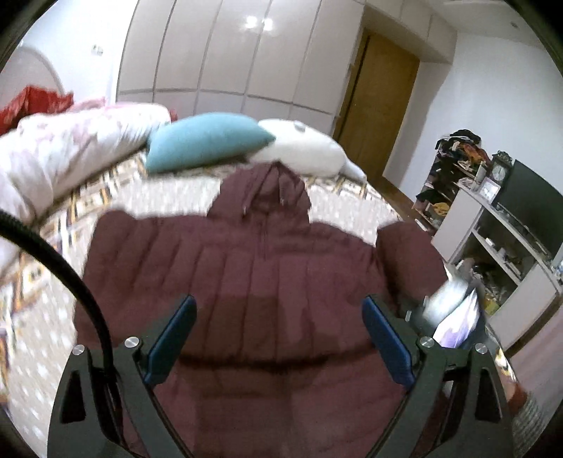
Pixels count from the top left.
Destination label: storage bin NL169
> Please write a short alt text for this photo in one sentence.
A dark maroon garment is spread out in front of a gripper in a bedroom.
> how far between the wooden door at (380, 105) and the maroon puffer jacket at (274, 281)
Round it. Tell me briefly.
Roughly 299 centimetres in a straight line.
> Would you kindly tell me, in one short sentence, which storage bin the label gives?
The label gives storage bin NL169.
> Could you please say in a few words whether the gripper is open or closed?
It is open.
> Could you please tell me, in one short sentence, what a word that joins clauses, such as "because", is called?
It is called a conjunction.
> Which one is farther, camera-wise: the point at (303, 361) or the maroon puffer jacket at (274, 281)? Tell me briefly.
The maroon puffer jacket at (274, 281) lies farther out.
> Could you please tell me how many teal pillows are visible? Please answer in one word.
One
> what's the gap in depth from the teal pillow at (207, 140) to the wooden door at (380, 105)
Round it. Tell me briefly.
169 centimetres, approximately.
